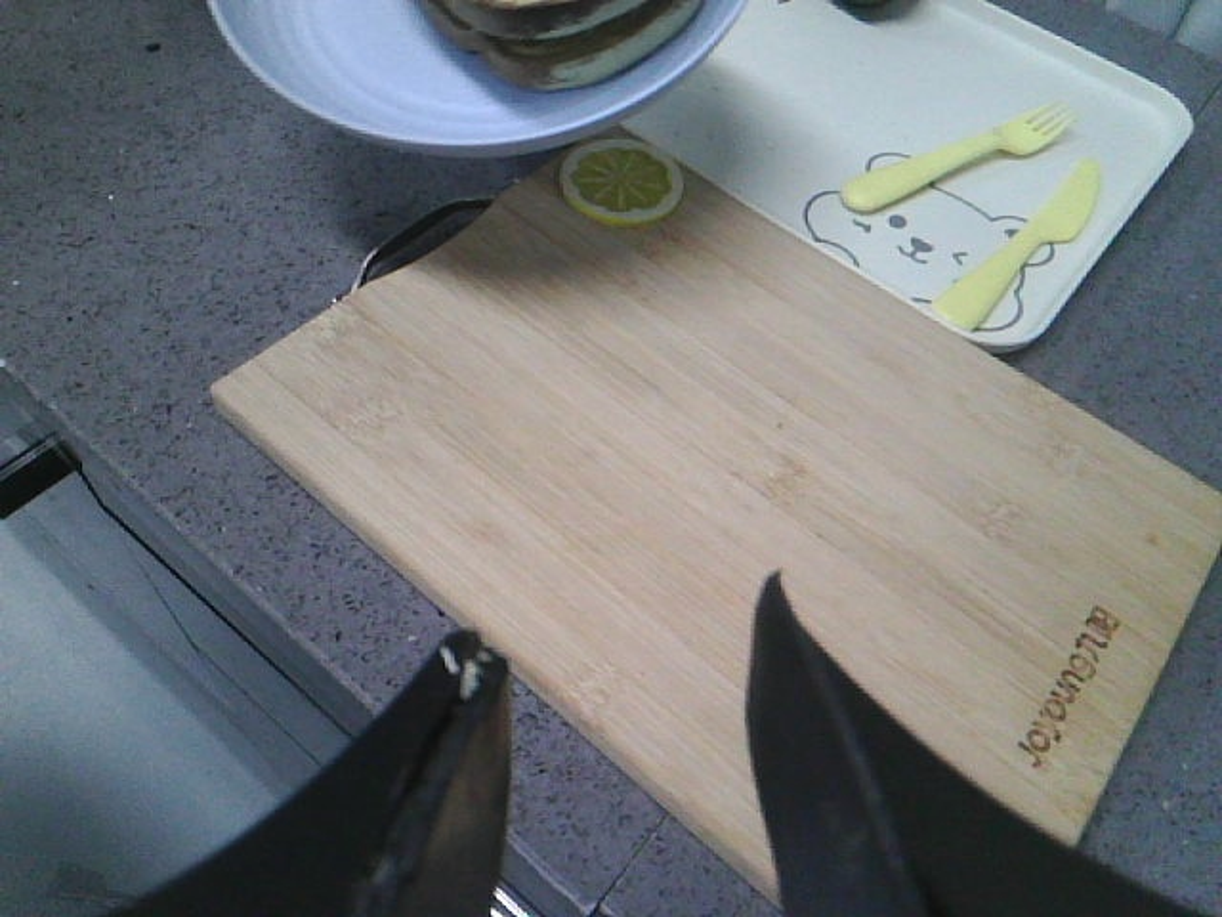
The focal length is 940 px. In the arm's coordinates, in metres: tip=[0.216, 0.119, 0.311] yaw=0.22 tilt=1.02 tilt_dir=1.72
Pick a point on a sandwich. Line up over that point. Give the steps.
Sandwich: pixel (541, 42)
Spot straight below the gripper: below the picture
Gap right in the picture: about -0.019 m
Gap up in the picture: about 0.311 m
Picture right, in the arm's axes = (cos(yaw), sin(yaw)) = (cos(0.22), sin(0.22)) = (0.976, 0.218)
Picture up, in the arm's axes = (-sin(yaw), cos(yaw)) = (-0.218, 0.976)
Move = gap right * picture right + gap up * picture up = -0.019 * (0.976, 0.218) + 0.311 * (-0.218, 0.976) = (-0.086, 0.299) m
Goal = tip + move = (0.216, 0.119) + (-0.086, 0.299) = (0.130, 0.418) m
Distance to move = sqrt((-0.086)^2 + 0.299^2) = 0.311 m
Lined up to begin with (within 0.02 m)? 0.311 >= 0.02, so no
